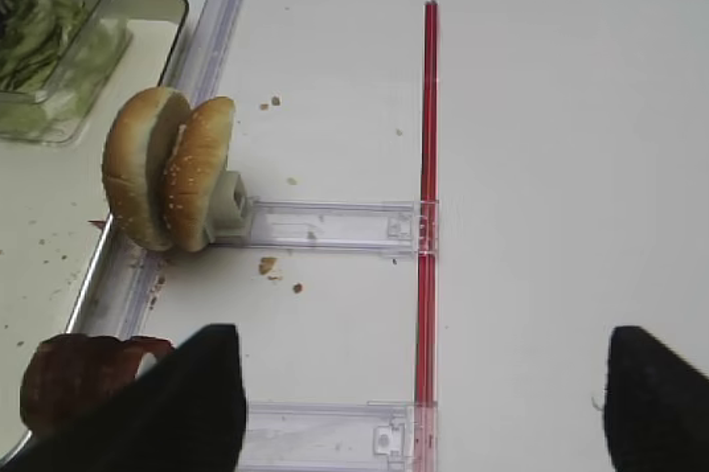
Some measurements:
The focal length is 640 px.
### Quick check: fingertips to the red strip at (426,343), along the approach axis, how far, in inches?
8.1

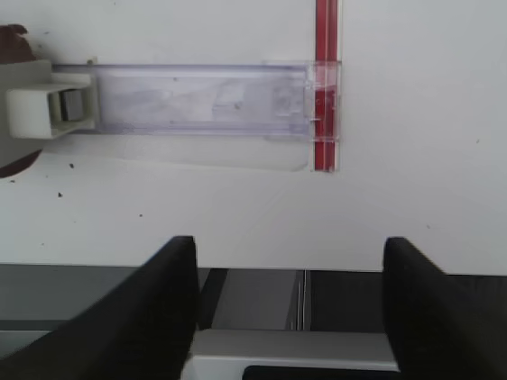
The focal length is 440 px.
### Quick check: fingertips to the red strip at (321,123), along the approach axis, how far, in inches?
4.1

